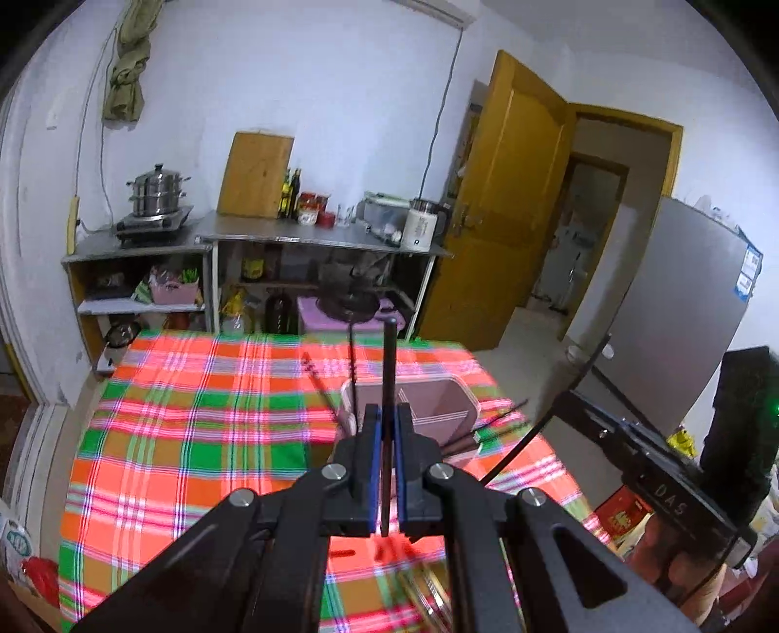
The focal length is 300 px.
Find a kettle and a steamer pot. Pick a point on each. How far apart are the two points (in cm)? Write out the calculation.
Kettle: pixel (423, 224), depth ≈ 131.3 cm
Steamer pot: pixel (156, 193), depth ≈ 85.2 cm
Offset in the image plane ≈ 111.6 cm
Depth offset = 131.3 − 85.2 = 46.1 cm
Distance = √(offset in the image plane² + depth offset²) = √(111.6² + 46.1²) = 120.7 cm
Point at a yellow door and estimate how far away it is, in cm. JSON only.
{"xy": [506, 205], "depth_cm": 153.5}
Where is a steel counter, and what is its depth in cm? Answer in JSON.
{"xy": [321, 239], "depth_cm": 120.2}
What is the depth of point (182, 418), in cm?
34.4
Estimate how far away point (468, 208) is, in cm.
145.4
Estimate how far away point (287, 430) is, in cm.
38.5
